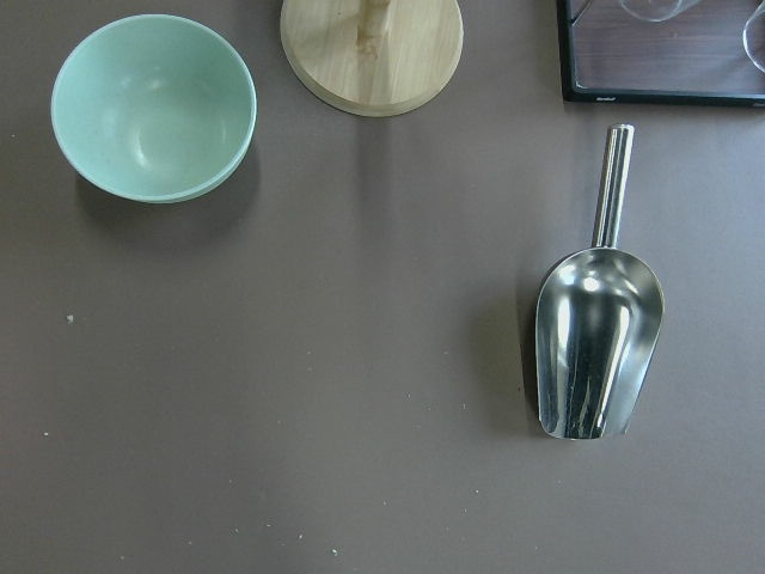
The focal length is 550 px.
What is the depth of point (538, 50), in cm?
47.6
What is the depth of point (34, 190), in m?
0.413
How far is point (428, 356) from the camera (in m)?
0.428
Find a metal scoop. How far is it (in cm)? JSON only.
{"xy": [601, 299], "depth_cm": 42.1}
